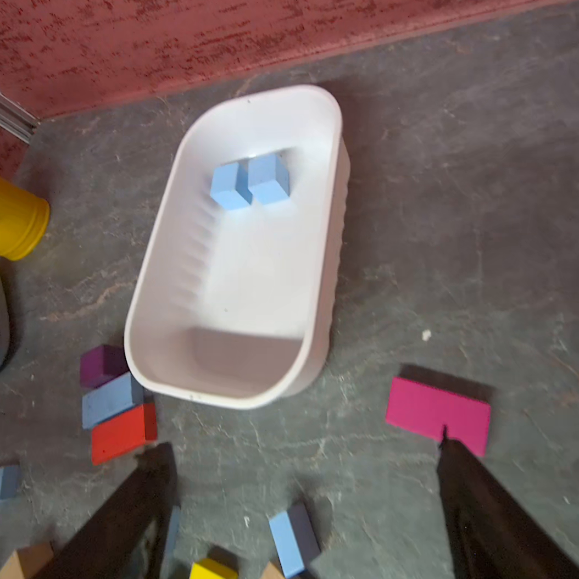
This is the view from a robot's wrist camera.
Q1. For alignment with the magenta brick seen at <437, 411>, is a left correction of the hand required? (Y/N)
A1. N

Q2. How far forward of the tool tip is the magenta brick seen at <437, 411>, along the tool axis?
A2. 10.7 centimeters

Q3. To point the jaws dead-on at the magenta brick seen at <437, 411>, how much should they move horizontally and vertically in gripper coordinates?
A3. right by 8.5 centimeters; down by 9.8 centimeters

